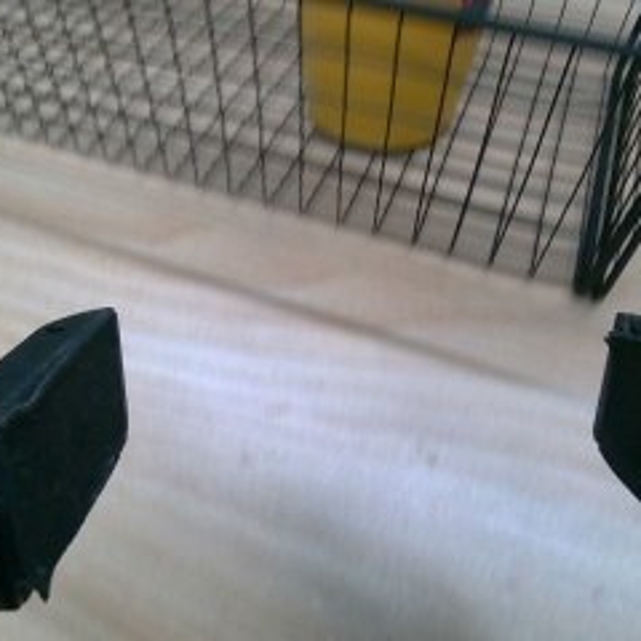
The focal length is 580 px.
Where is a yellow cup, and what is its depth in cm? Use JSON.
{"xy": [372, 65], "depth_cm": 19.0}
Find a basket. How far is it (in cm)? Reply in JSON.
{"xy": [580, 110], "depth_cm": 24.1}
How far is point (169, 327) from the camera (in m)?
0.18
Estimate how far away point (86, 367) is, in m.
0.07
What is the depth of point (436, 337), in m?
0.17
